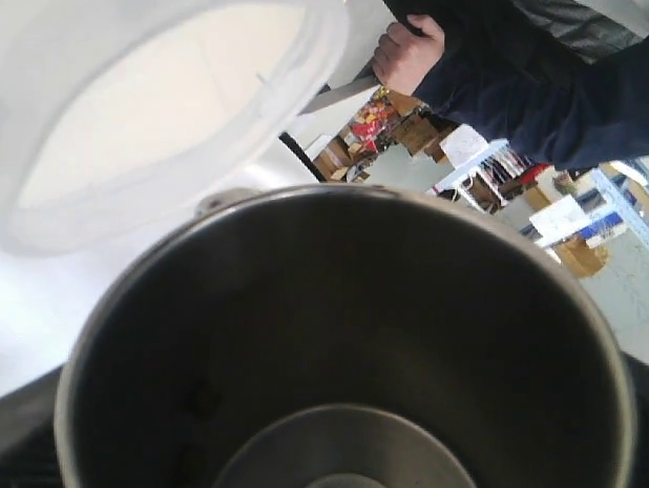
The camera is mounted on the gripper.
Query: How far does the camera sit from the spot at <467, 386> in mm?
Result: 113 mm
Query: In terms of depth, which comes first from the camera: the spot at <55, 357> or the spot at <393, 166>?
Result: the spot at <55, 357>
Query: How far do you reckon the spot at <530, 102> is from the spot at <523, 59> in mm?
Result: 268 mm
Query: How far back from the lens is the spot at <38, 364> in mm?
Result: 432 mm
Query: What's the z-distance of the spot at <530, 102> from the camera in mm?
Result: 746 mm
